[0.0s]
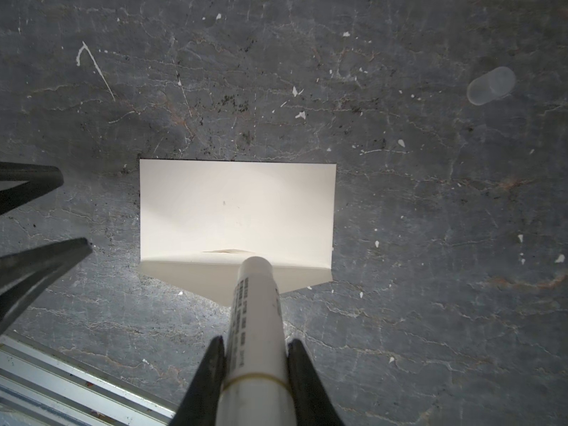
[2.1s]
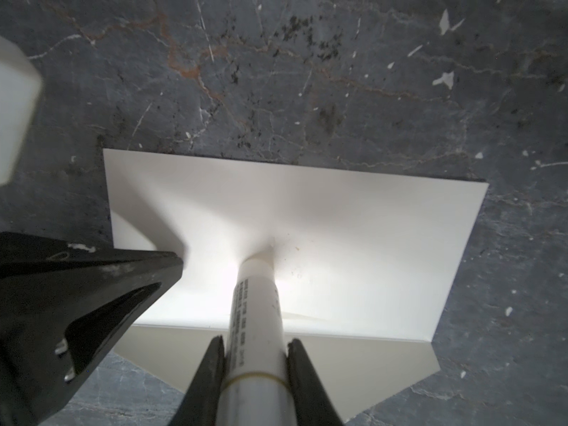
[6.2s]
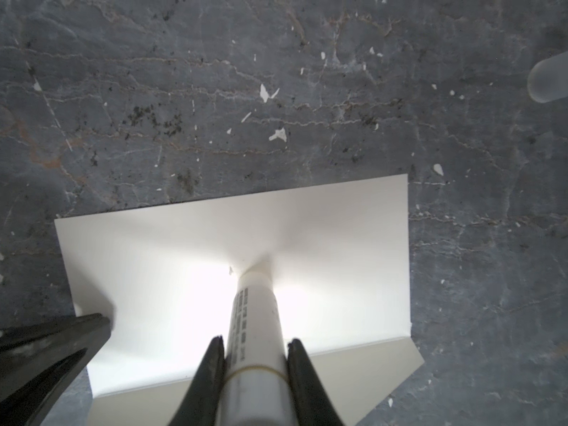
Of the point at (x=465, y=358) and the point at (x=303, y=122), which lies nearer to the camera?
the point at (x=303, y=122)

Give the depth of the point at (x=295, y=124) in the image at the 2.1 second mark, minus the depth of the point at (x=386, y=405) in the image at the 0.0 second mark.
-15.9 cm

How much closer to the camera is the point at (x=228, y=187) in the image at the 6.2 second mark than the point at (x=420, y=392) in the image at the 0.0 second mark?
14.6 cm

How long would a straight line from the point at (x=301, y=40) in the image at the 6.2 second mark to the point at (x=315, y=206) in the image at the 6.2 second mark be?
~9.5 cm

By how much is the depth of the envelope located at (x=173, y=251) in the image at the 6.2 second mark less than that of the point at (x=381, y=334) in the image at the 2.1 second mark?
3.7 cm

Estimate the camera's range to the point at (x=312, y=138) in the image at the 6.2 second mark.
~15.4 cm

